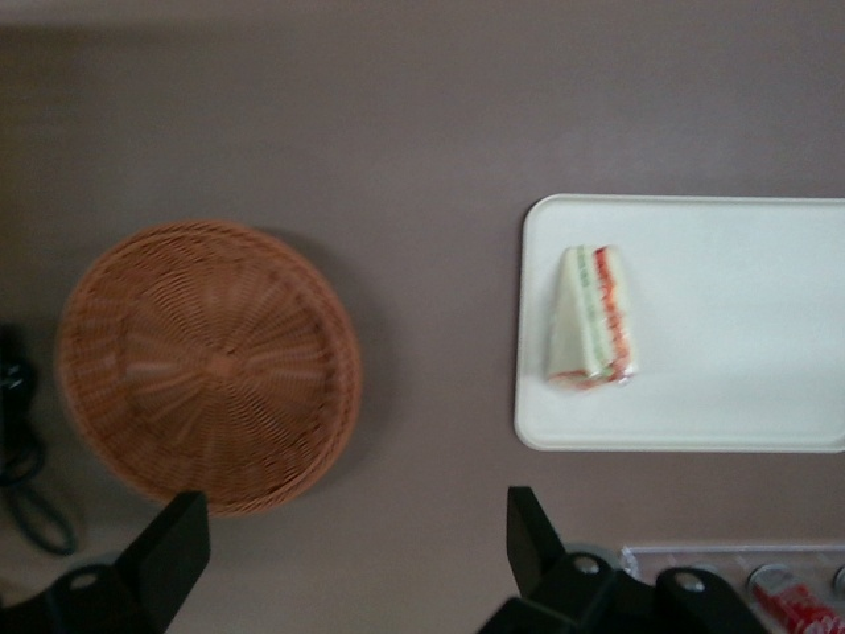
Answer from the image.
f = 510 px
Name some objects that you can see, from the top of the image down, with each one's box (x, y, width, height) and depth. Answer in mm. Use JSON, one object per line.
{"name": "white tray", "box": [515, 195, 330, 257], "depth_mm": 528}
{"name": "brown wicker basket", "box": [57, 222, 305, 293], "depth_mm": 530}
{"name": "wrapped sandwich", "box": [548, 246, 88, 144], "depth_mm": 461}
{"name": "red soda can", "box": [749, 564, 96, 70], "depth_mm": 566}

